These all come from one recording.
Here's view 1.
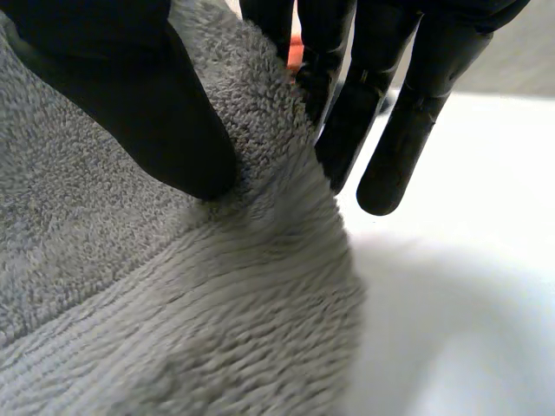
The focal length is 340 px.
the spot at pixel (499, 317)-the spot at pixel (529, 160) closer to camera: The spot at pixel (499, 317).
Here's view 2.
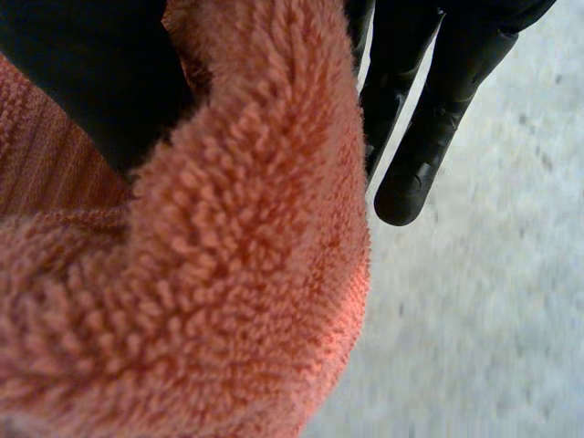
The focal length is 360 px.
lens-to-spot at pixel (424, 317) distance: 44.2 cm.
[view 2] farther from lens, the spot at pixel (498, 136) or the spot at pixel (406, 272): The spot at pixel (498, 136).
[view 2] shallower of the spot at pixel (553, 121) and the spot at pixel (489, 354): The spot at pixel (489, 354).
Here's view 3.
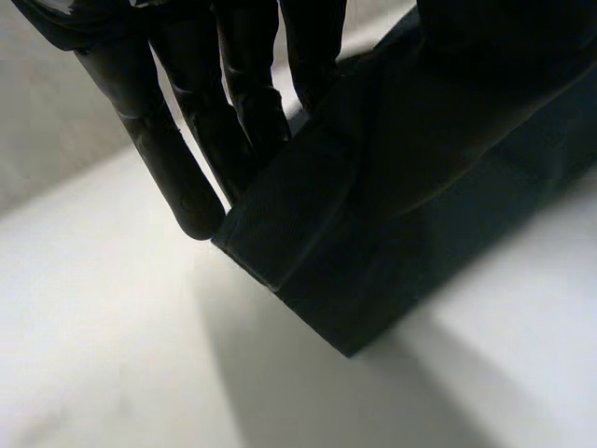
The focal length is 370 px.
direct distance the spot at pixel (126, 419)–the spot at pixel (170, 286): 8.6 cm.
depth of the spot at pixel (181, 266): 25.9 cm.
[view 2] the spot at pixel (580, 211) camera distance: 51.7 cm.
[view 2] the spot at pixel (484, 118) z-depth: 57.4 cm.
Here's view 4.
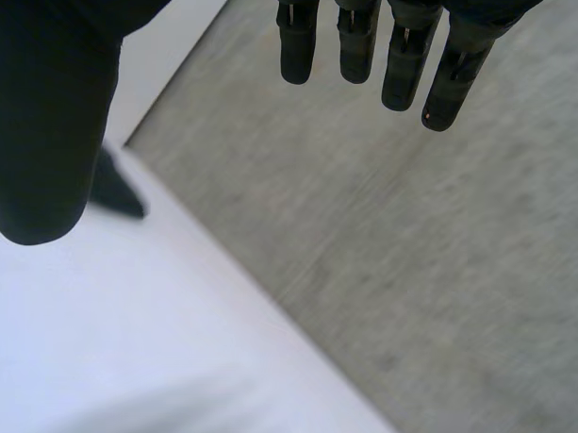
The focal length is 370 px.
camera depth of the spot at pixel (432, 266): 59.8 cm.
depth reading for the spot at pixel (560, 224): 54.2 cm.
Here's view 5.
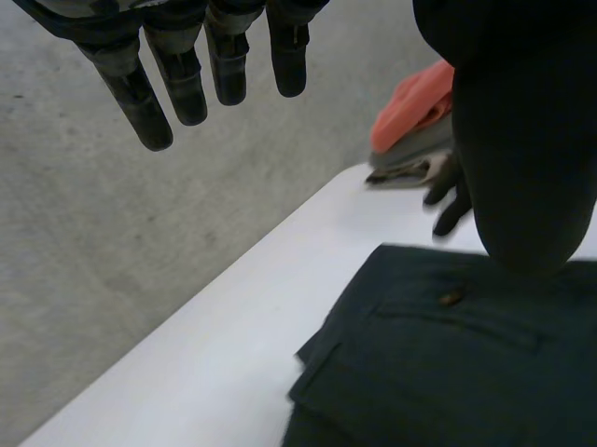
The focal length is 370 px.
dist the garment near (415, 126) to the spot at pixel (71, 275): 60.9 cm.
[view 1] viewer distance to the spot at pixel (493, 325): 13.9 cm.
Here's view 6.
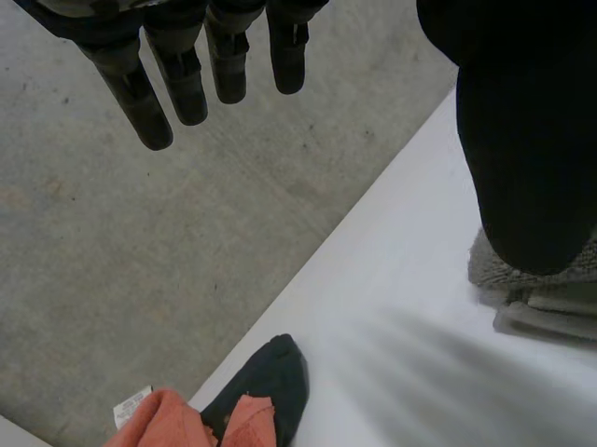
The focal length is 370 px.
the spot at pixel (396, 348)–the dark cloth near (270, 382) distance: 13.5 cm.
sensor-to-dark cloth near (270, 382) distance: 37.1 cm.
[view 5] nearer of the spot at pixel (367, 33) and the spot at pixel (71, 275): The spot at pixel (71, 275).
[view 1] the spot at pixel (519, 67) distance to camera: 52.6 cm.
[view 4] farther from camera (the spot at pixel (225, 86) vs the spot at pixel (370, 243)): The spot at pixel (225, 86).
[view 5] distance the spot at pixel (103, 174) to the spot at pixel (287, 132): 42.5 cm.
